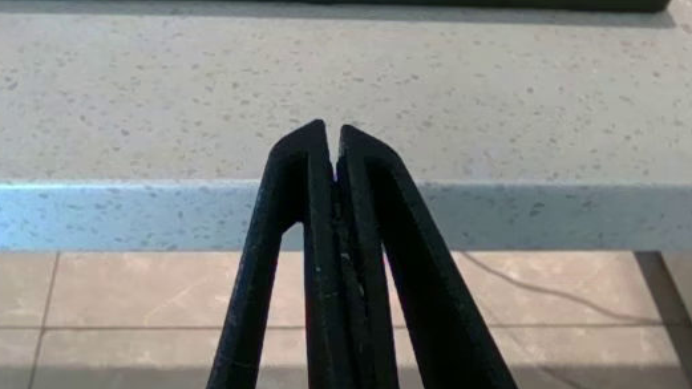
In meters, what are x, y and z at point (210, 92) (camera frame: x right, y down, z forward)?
(-0.062, -0.046, 0.386)

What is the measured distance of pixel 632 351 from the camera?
57.21 inches

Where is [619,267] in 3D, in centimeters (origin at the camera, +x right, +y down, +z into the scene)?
(47.6, 12.9, 158.7)

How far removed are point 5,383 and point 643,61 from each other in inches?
46.85

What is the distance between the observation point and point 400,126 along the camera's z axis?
1.244ft

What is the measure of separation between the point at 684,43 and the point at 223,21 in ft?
0.749

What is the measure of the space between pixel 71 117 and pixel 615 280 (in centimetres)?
134.7

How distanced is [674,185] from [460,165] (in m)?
0.086

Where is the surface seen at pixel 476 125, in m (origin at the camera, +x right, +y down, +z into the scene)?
(0.055, -0.030, 0.384)

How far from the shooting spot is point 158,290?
4.909 ft

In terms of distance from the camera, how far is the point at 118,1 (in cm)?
44.0

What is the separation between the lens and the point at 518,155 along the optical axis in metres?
0.370

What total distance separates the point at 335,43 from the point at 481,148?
98 millimetres

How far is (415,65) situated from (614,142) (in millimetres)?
96

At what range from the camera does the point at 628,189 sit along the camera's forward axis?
362 millimetres

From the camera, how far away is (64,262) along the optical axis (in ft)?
4.994

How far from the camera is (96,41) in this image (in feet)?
1.344

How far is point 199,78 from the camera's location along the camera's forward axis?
15.50 inches
